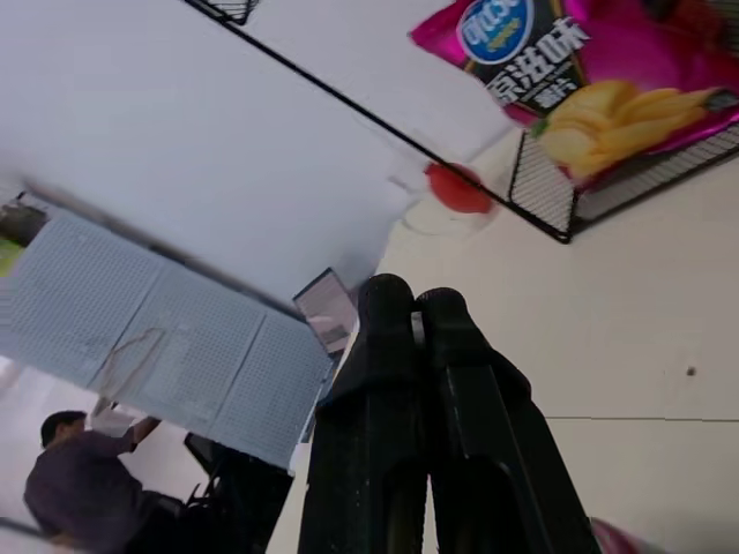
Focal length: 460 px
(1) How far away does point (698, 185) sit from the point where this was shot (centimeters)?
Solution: 28.9 cm
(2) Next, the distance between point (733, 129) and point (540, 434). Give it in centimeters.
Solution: 32.0 cm
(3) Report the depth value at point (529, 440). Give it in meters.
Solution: 0.063 m
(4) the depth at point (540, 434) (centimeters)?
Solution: 6.4 cm
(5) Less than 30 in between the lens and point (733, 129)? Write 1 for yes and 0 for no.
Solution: 1
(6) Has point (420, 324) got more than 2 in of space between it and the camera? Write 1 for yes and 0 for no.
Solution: 1
